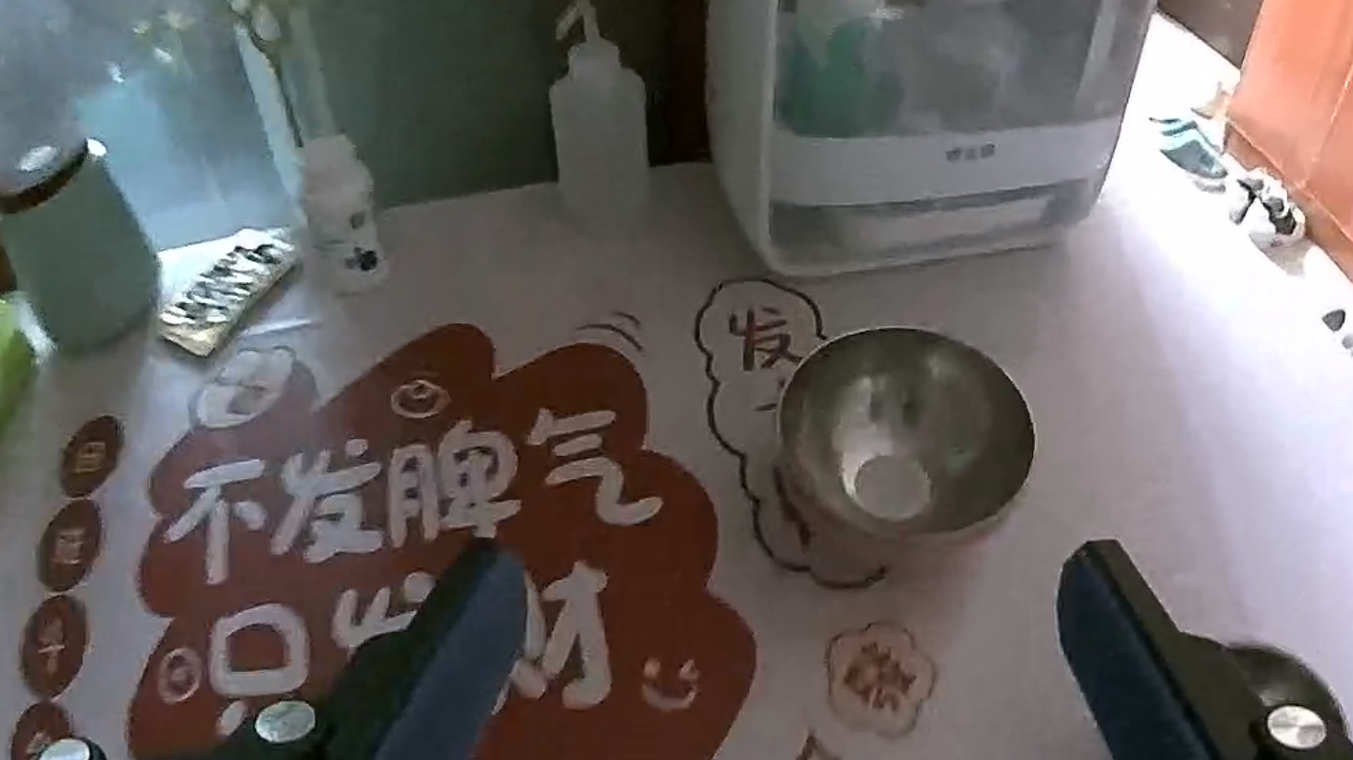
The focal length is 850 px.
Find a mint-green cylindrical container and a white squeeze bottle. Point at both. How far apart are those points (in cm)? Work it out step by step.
Mint-green cylindrical container: at (80, 247), depth ≈ 42.7 cm
White squeeze bottle: at (597, 136), depth ≈ 52.6 cm
Offset across the image ≈ 36.4 cm
Depth offset = 52.6 - 42.7 = 9.9 cm
Distance = √(offset across the image² + depth offset²) = √(36.4² + 9.9²) = 37.7 cm
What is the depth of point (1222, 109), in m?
2.256
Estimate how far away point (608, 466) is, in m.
0.437
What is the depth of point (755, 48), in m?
0.429
